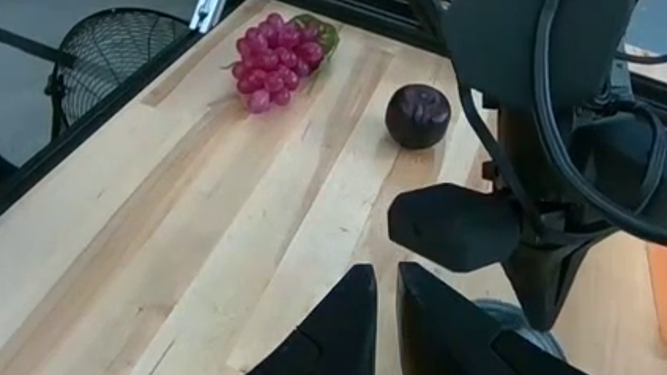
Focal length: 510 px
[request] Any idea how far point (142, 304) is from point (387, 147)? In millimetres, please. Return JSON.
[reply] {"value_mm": 244}
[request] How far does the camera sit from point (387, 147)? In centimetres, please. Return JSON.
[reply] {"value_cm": 46.2}
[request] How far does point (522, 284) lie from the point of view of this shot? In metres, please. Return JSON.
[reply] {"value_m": 0.296}
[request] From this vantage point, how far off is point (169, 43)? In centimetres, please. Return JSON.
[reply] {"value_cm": 53.7}
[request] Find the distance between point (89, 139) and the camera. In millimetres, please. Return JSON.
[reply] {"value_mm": 414}
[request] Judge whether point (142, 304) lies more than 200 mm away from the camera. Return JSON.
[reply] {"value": true}
